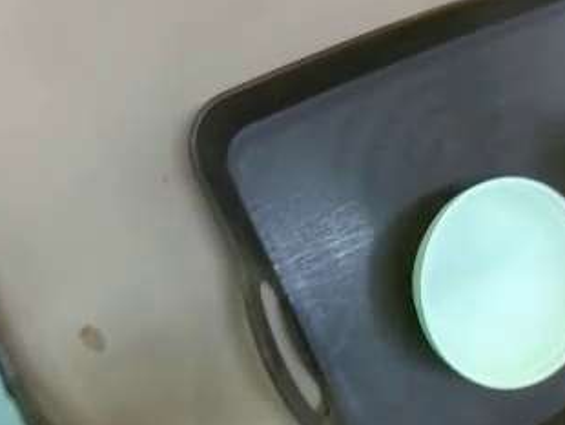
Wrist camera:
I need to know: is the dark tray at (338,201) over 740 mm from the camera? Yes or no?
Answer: no
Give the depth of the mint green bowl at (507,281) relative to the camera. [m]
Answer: 0.380
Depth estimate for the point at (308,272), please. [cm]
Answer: 38.7
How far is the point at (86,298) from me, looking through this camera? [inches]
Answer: 13.7
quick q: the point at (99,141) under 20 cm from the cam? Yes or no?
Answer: no
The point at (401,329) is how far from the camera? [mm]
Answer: 401
